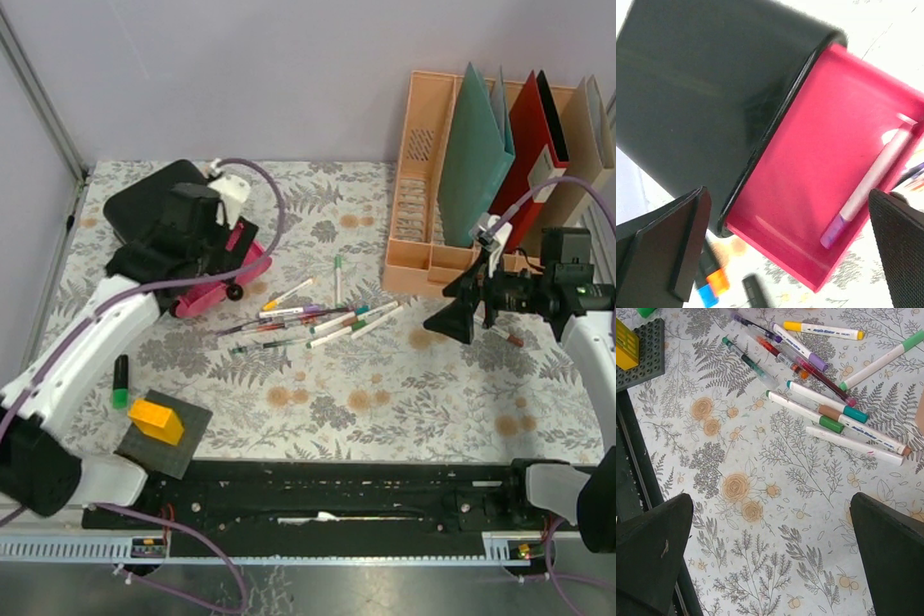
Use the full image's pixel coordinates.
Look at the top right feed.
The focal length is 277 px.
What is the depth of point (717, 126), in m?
0.220
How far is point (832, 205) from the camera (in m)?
0.246
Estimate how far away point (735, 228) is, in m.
0.232
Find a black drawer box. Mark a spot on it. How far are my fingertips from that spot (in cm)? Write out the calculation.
Where the fingertips would meet: pixel (787, 191), depth ≈ 14.9 cm
Black drawer box: pixel (704, 96), depth ≈ 22.5 cm
Forward = object depth - fingertip depth = 22.5 - 14.9 = 7.6 cm
Right of the fingertips ≈ -6.9 cm
Down from the fingertips ≈ -6.8 cm
Straight-line distance = sqrt(forward^2 + right^2 + down^2) = sqrt(7.6^2 + (-6.9)^2 + (-6.8)^2) = 12.3 cm
